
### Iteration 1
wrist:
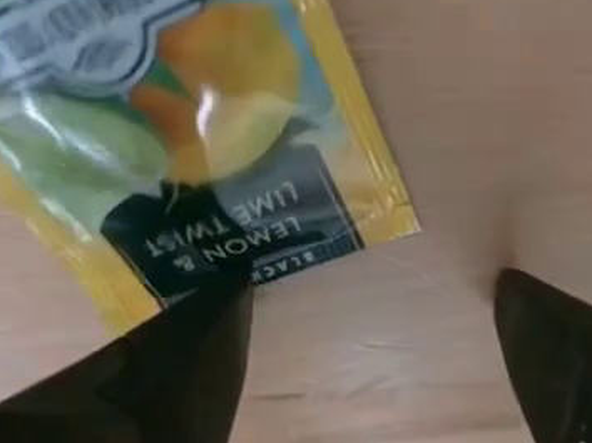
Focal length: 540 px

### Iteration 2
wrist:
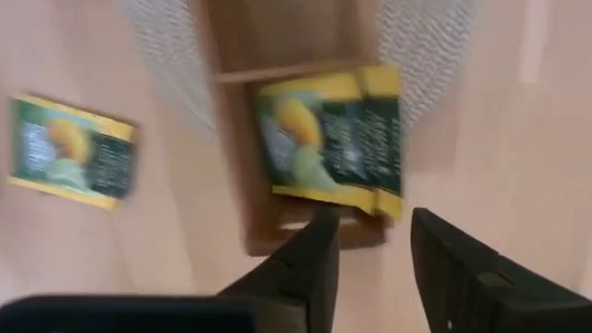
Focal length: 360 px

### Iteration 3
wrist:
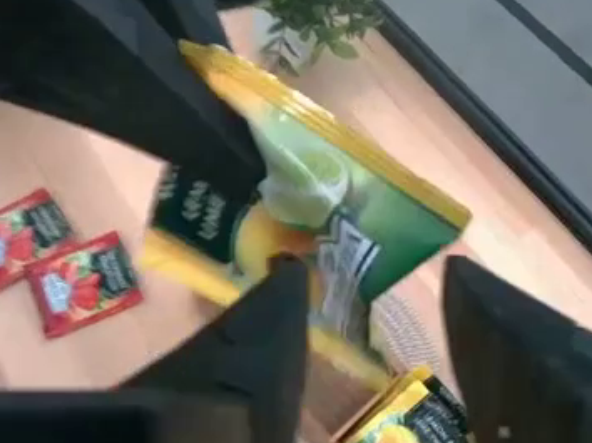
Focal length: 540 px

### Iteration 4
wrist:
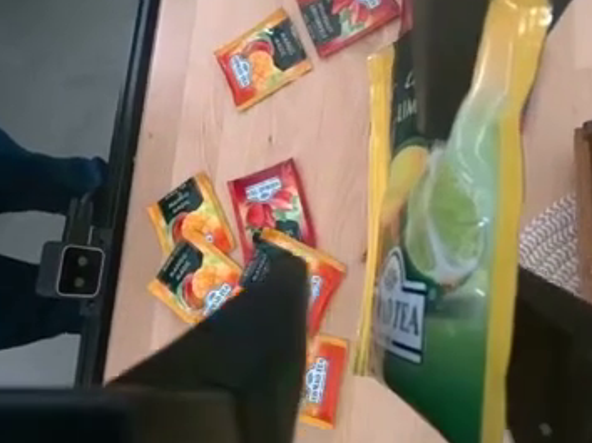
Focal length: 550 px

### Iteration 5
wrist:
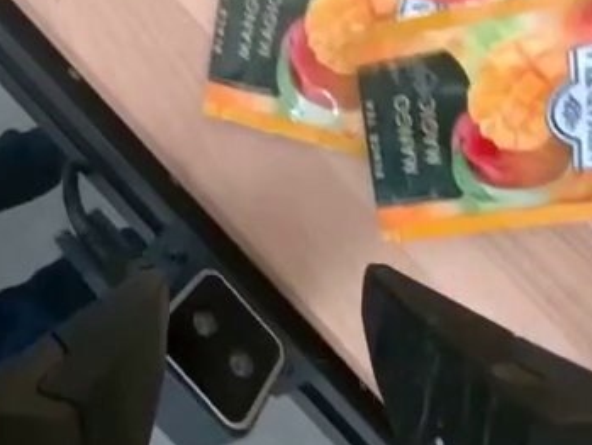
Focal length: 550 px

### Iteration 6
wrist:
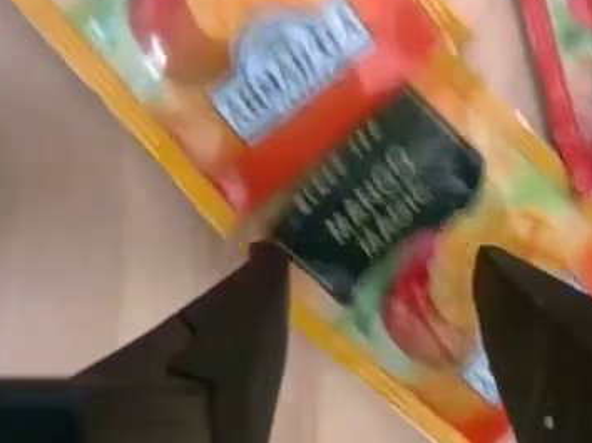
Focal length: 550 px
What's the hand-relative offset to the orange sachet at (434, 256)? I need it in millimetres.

11 millimeters to the right, 3 millimeters up and 6 millimeters forward.

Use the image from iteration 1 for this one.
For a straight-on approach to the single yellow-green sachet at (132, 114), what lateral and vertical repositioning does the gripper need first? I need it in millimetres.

44 millimeters to the left and 36 millimeters up in the gripper's frame.

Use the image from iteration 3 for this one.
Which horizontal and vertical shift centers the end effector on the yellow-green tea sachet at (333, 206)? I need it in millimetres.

10 millimeters to the left and 14 millimeters up to line up with the yellow-green tea sachet at (333, 206).

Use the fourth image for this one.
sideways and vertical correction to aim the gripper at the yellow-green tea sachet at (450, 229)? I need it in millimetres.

Slide 8 millimeters to the right and 21 millimeters up.

